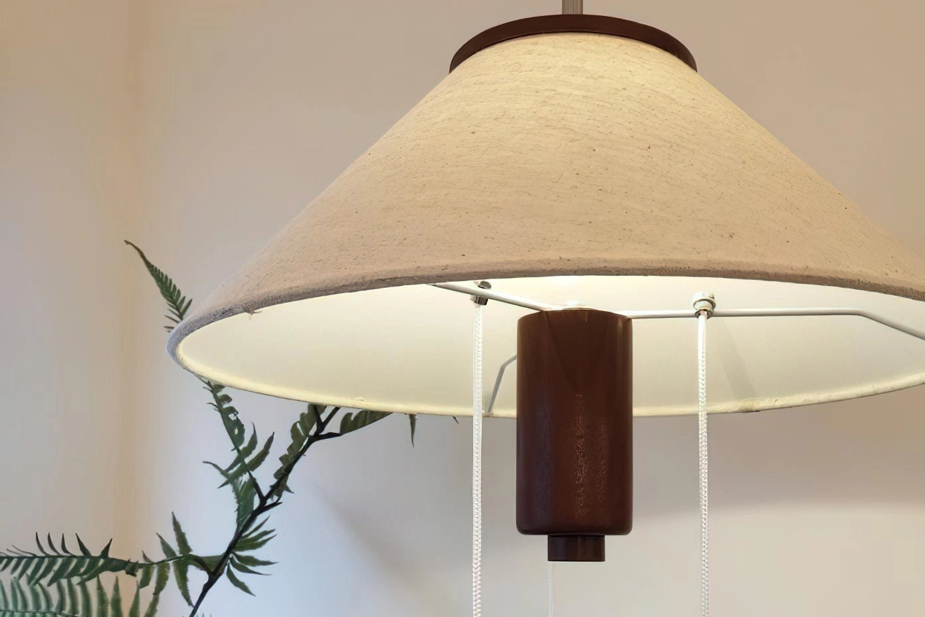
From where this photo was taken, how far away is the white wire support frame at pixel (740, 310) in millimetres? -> 892 millimeters.
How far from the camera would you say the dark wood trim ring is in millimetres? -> 777 millimeters.
